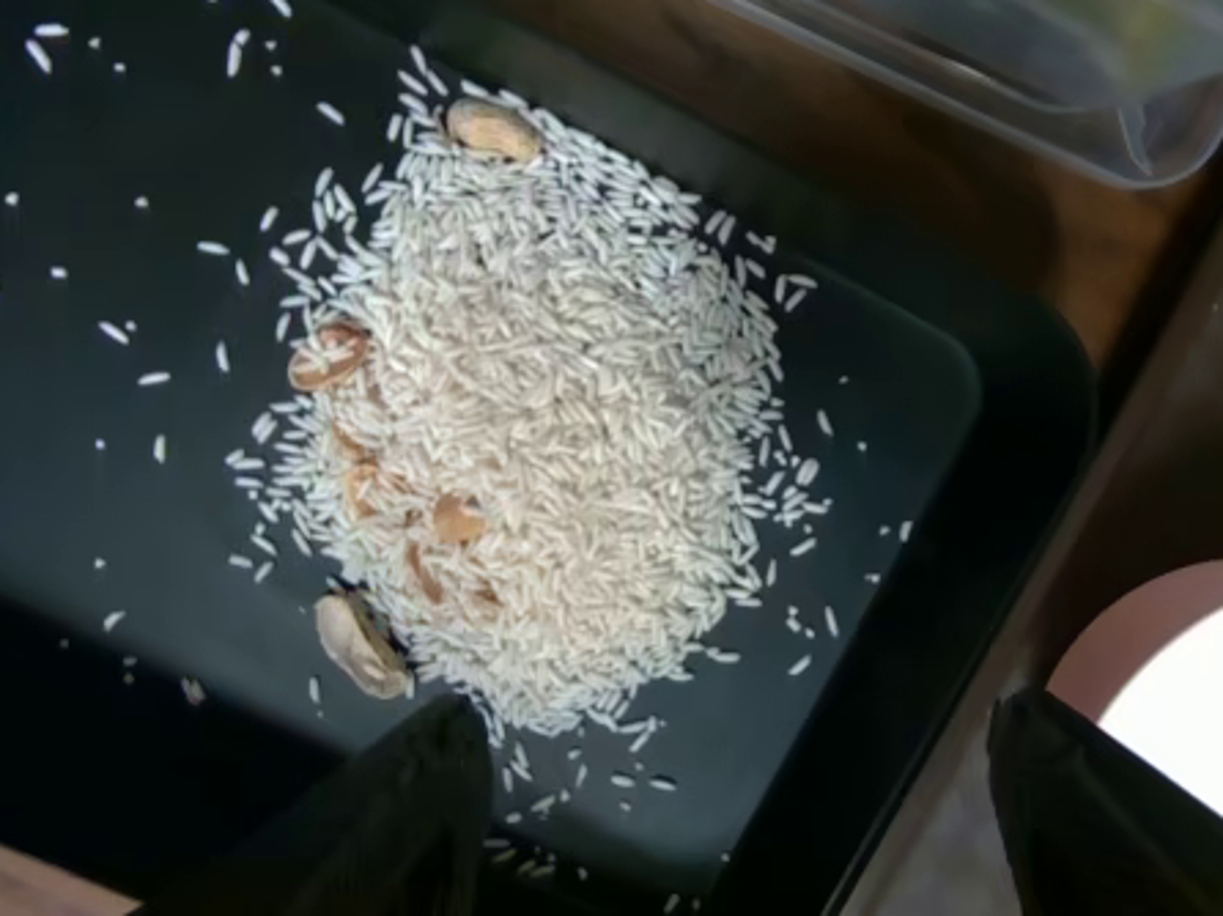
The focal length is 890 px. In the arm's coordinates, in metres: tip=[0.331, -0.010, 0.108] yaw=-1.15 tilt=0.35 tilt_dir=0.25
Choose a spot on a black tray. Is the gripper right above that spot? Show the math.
Black tray: at (58, 755)
Going straight down, the gripper lands at: (699, 517)
Gap right in the image ≈ -0.141 m
Gap up in the image ≈ -0.050 m
Image right, in the arm's axes = (cos(yaw), sin(yaw)) = (cos(-1.15), sin(-1.15)) = (0.408, -0.913)
Image up, in the arm's axes = (-sin(yaw), cos(yaw)) = (0.913, 0.408)
Move = gap right × image right + gap up × image up = -0.141 × (0.408, -0.913) + (-0.050) × (0.913, 0.408) = (-0.103, 0.108) m
New position = tip + move = (0.331, -0.010) + (-0.103, 0.108) = (0.228, 0.098) m
Distance to move = √((-0.103)² + 0.108²) = 0.149 m
Lined up (within 0.02 m)? 0.149 ≥ 0.02, so no
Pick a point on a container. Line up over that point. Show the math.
Container: at (1084, 37)
Going straight down, the gripper lands at: (699, 517)
Gap right in the image ≈ 0.078 m
Gap up in the image ≈ 0.104 m
Image right, in the arm's axes = (cos(yaw), sin(yaw)) = (cos(-1.15), sin(-1.15)) = (0.408, -0.913)
Image up, in the arm's axes = (-sin(yaw), cos(yaw)) = (0.913, 0.408)
Move = gap right × image right + gap up × image up = 0.078 × (0.408, -0.913) + 0.104 × (0.913, 0.408) = (0.127, -0.029) m
New position = tip + move = (0.331, -0.010) + (0.127, -0.029) = (0.458, -0.039) m
Distance to move = √(0.127² + (-0.029)²) = 0.130 m
Lined up already (within 0.02 m)? 0.130 ≥ 0.02, so no
